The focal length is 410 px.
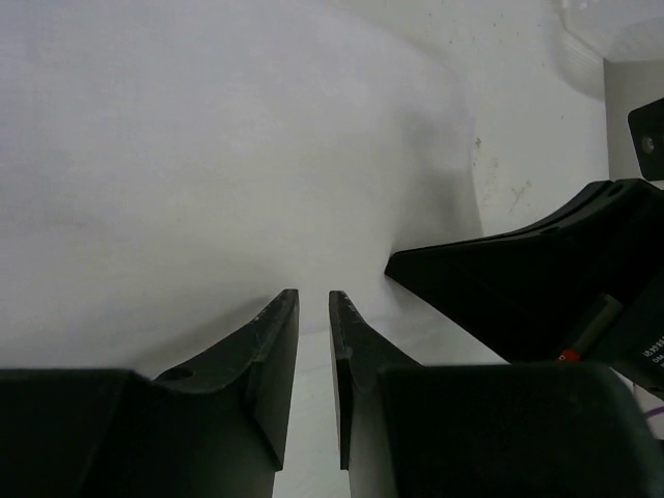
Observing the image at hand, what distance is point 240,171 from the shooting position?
17.1cm

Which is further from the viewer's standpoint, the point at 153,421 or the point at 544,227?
the point at 544,227

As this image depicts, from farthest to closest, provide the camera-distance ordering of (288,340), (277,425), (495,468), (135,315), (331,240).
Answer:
(331,240) > (135,315) > (288,340) > (277,425) > (495,468)

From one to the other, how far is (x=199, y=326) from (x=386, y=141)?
0.486ft

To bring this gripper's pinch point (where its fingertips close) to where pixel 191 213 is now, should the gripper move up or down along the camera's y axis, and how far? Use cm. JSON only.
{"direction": "up", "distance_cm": 3.3}

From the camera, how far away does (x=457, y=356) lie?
287mm

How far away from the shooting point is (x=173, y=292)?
15.1cm

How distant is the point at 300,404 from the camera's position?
19.2 cm

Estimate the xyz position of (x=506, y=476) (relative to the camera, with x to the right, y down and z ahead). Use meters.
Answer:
(0.013, 0.016, 0.029)

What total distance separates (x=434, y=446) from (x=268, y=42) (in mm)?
189

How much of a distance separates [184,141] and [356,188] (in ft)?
0.315

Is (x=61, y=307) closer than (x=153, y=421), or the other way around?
(x=153, y=421)

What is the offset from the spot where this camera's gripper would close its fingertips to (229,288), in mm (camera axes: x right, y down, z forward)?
(-34, -2, 18)

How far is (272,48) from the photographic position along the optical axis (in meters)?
0.182

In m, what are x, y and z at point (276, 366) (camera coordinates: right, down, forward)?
(-0.011, 0.026, 0.094)

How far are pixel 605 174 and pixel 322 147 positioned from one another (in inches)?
20.78

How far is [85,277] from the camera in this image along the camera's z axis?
0.433 feet

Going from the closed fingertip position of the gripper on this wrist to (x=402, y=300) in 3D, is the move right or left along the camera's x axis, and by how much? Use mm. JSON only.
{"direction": "right", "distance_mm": 52}

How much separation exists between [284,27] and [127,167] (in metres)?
0.102

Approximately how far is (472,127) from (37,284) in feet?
0.950

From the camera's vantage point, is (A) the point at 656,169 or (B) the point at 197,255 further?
(A) the point at 656,169

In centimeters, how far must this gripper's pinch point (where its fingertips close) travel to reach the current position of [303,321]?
4.7

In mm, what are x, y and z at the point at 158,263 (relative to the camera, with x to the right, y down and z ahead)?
(-61, 3, 148)

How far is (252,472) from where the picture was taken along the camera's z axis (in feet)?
0.240

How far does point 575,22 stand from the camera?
44.0 cm

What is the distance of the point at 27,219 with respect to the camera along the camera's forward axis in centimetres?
12.2

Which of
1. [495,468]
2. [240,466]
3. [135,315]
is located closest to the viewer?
[495,468]
